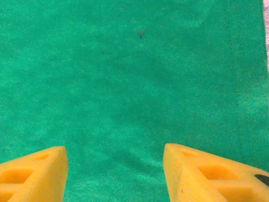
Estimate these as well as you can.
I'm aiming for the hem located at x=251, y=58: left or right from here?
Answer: Confirmed: right.
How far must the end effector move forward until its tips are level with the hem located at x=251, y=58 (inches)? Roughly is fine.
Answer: Something like 2 inches.
